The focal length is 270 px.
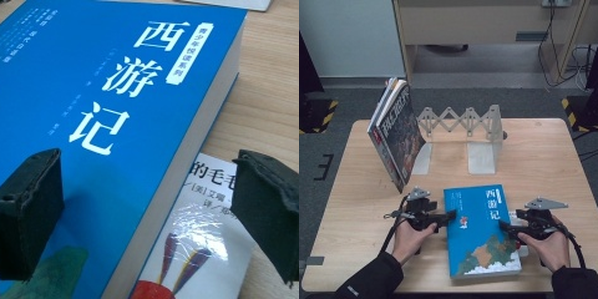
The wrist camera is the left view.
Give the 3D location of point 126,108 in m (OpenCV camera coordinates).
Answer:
(-0.011, -0.018, 0.121)

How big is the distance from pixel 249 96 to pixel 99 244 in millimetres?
129

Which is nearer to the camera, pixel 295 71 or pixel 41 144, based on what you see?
pixel 41 144

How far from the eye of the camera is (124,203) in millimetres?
97

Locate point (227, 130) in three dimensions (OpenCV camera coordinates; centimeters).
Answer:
(4.4, -1.1, 16.1)

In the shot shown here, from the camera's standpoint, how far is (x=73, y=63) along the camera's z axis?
0.147 m

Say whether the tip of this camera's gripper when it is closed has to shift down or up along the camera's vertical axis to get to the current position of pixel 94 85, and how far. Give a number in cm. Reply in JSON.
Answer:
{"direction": "up", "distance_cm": 3.8}

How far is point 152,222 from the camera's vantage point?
4.19 inches

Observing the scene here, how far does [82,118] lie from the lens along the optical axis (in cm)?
12.2

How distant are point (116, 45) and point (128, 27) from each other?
1.6 cm

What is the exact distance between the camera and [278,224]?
73mm

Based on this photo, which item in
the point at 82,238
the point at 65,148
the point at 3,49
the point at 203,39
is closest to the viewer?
the point at 82,238

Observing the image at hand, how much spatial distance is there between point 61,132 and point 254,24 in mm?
166

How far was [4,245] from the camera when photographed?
0.193ft

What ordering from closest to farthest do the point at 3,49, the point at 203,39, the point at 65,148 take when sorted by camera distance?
the point at 65,148 → the point at 203,39 → the point at 3,49

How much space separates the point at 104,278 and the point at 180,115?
2.67 inches

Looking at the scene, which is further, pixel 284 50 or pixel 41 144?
pixel 284 50

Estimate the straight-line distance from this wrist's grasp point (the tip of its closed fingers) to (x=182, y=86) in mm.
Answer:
39

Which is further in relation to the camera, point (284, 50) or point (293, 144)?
point (284, 50)

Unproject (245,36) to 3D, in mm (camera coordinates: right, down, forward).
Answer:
(68, -81, 199)

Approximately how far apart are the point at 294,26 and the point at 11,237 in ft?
0.711

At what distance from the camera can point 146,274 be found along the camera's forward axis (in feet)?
0.376

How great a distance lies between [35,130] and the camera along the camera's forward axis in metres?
0.123

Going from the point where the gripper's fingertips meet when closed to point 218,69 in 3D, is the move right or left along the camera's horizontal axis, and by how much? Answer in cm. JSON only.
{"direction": "right", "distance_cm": 3.2}

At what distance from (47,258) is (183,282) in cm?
5.6

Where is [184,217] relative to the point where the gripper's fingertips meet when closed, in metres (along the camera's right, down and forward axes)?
(0.017, 0.025, 0.013)

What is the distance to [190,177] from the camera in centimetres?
13.6
